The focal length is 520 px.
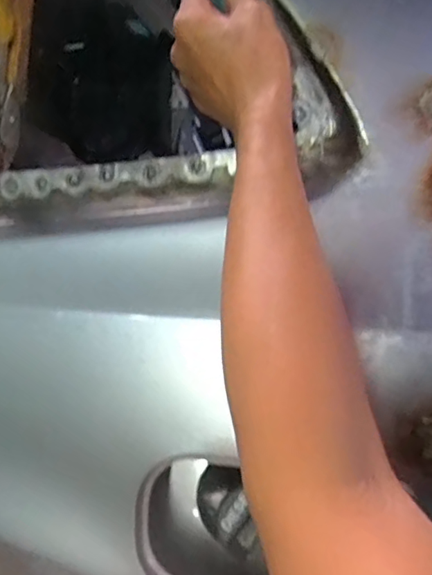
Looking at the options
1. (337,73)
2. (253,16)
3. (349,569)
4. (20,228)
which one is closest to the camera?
(349,569)

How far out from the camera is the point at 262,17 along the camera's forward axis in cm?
35.8

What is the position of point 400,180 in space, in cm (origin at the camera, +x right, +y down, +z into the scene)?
(13.6, -7.9, 38.7)

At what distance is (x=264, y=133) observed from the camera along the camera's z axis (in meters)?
0.325

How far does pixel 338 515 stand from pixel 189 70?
1.025 feet

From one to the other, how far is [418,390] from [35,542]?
1.066 feet

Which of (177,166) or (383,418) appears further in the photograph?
(177,166)

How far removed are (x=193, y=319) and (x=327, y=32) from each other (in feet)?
0.767

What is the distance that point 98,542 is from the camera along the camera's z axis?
41.9 centimetres

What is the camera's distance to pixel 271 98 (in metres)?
0.342

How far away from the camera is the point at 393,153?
38.7cm

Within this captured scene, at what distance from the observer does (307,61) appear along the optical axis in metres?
0.398

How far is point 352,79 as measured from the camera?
1.274 feet

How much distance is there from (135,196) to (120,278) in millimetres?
73

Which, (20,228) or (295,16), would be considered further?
(20,228)

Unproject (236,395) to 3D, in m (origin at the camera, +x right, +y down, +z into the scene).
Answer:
(0.009, 0.052, 0.248)

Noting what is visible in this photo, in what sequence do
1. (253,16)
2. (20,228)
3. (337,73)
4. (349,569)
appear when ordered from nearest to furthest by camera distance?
(349,569) → (253,16) → (337,73) → (20,228)

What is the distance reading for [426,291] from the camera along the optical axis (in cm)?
37.7

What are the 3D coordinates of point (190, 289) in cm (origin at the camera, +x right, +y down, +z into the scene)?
(-2.0, 0.2, 39.6)

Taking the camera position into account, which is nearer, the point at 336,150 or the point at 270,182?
the point at 270,182

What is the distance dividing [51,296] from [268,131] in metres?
0.218

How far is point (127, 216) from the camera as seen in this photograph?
42.2cm
